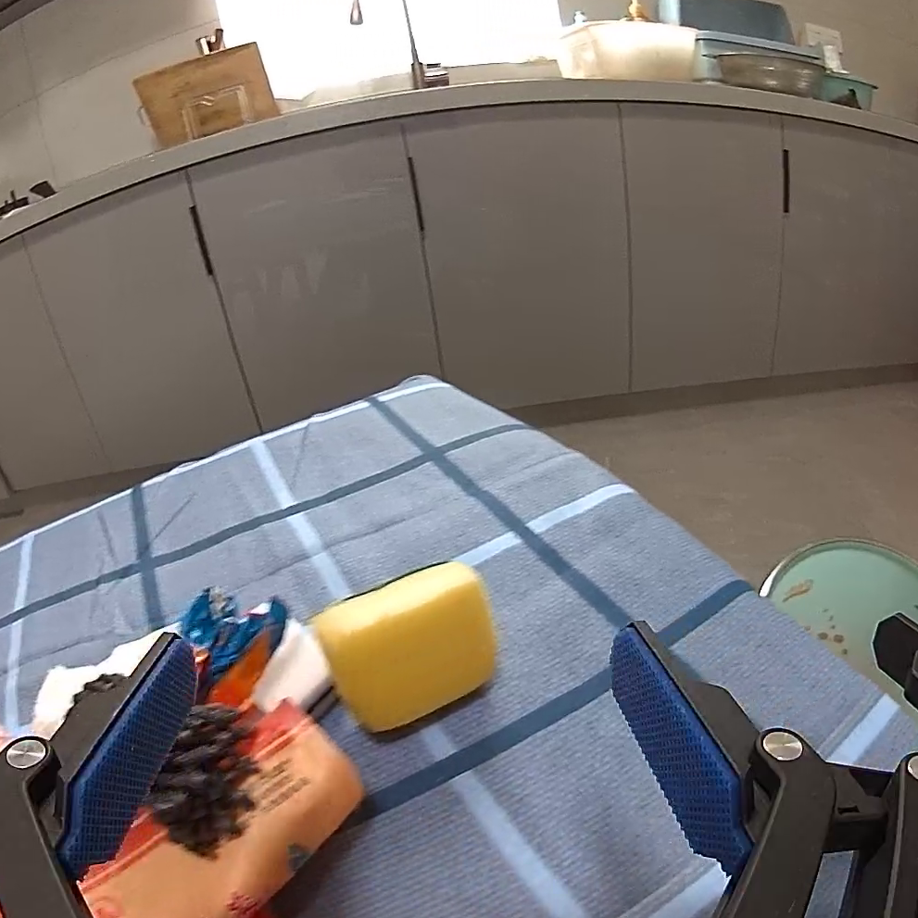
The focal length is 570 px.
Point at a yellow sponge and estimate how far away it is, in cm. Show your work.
Position in the image: (407, 647)
Edges: (334, 679), (490, 614)
Apparent size = √((490 − 334)² + (679 − 614)²) = 169 px
Physical size ≈ 6.8 cm
Distance from the camera = focal length × physical size / apparent size = 570 × 6.8 / 169 = 22.9 cm
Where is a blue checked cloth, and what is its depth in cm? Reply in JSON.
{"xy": [515, 901], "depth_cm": 16.0}
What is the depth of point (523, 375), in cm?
121.5
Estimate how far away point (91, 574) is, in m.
0.344
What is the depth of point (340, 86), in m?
1.298
